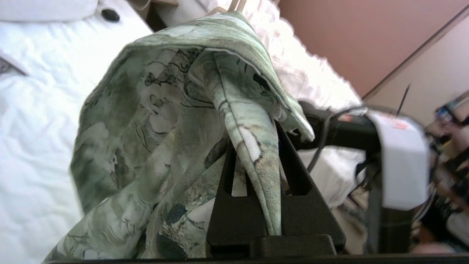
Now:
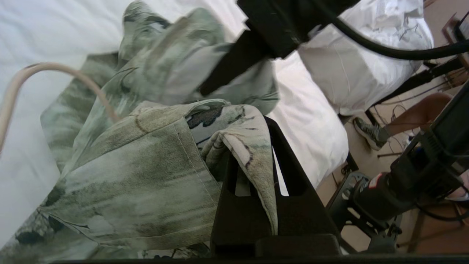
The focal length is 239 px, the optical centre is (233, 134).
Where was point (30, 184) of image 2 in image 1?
out of view
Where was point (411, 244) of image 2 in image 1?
out of view
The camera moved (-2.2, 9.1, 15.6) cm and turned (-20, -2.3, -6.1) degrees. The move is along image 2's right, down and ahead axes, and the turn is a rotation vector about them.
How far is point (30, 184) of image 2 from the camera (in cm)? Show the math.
Same point in image 1: out of view, so can't triangulate
Depth by eye ≈ 26.3 cm
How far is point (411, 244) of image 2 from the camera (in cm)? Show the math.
Same point in image 1: out of view, so can't triangulate
Depth by eye ≈ 156.6 cm
